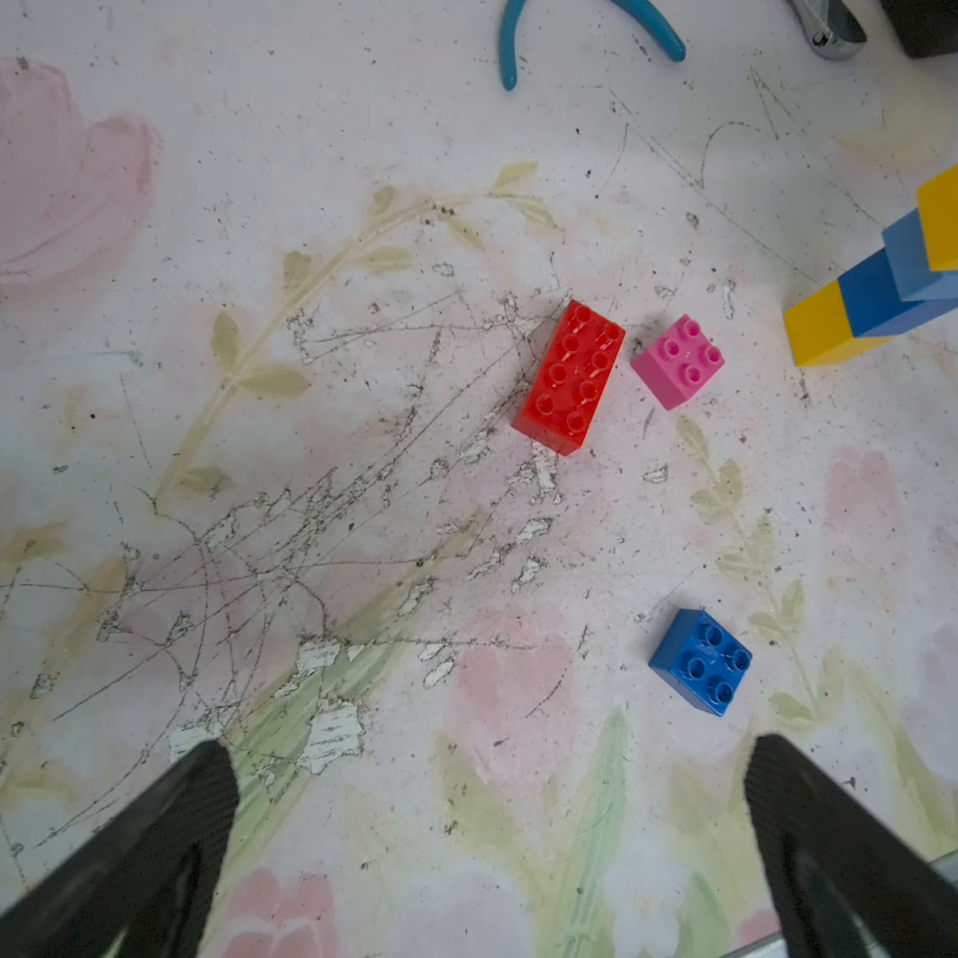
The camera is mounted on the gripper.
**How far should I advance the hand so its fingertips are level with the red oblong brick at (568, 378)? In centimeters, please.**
Approx. 17.7 cm.

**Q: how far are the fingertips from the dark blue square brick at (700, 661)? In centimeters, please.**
Approx. 17.1 cm.

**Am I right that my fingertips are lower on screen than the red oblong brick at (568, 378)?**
Yes.

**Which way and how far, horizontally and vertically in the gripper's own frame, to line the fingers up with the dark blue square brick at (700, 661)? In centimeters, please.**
9.2 cm to the right; 9.0 cm down.

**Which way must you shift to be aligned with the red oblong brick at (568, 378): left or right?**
Right.

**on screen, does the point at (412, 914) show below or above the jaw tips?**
Below.

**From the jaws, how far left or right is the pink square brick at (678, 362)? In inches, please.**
3.7 in to the right.

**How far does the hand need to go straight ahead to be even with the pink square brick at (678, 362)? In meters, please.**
Approx. 0.200 m.

